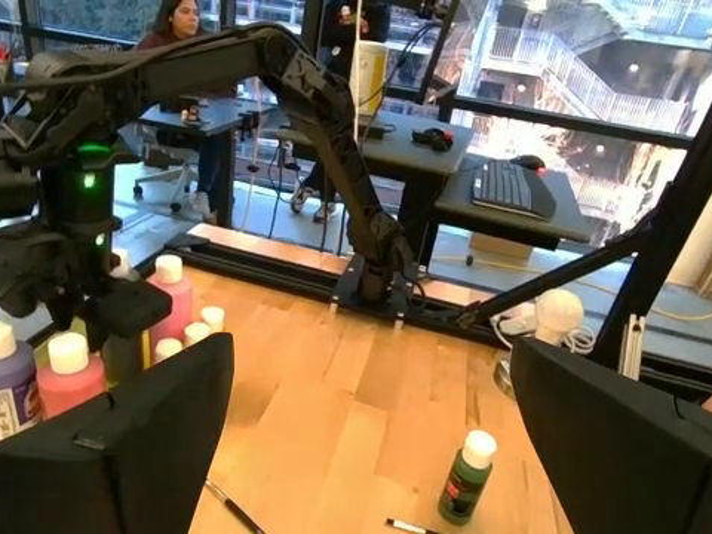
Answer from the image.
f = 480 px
(1) Splitting the image down the middle, would the right piece hold less or more of the purple bottle located at [0, 364] than the left piece?
Solution: Less.
(2) Moving the purple bottle located at [0, 364] which way, right or left, would make it less off-centre in the picture?
Solution: Right.
